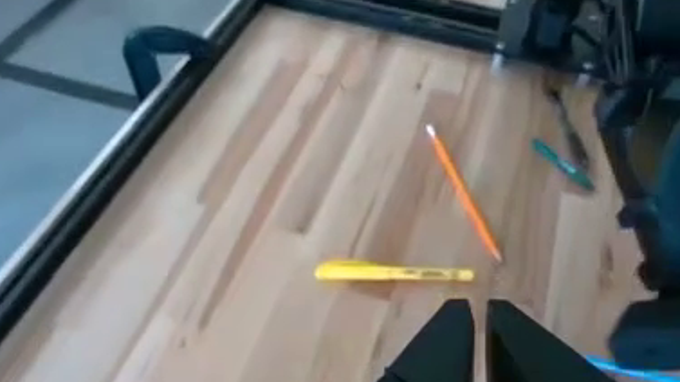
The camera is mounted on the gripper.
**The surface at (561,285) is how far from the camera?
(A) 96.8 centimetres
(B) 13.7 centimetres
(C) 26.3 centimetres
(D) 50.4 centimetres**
(D)

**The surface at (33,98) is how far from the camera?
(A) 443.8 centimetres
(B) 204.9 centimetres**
(B)

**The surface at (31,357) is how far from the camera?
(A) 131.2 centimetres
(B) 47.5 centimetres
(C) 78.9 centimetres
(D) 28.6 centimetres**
(B)

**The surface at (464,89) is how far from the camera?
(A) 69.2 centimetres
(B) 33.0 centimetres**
(A)

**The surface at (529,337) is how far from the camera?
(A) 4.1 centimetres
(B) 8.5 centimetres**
(B)

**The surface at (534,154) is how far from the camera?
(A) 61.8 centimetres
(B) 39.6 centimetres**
(A)

